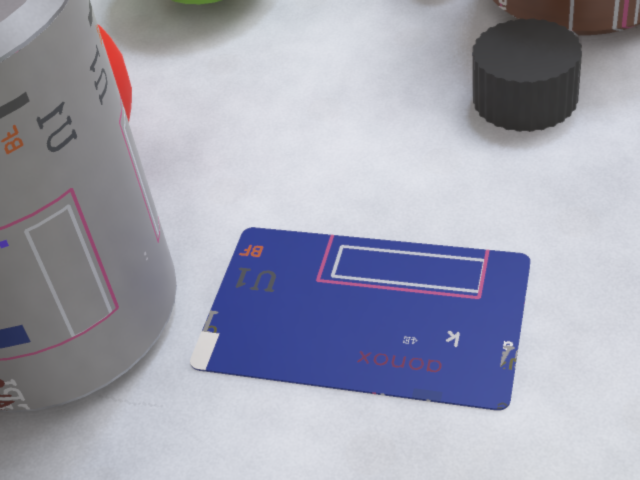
A gripper closing on the cap at (x=526, y=74) needs an opening of about 0.033 m.
At full length, the card at (x=369, y=317) measures close to 0.086 m.
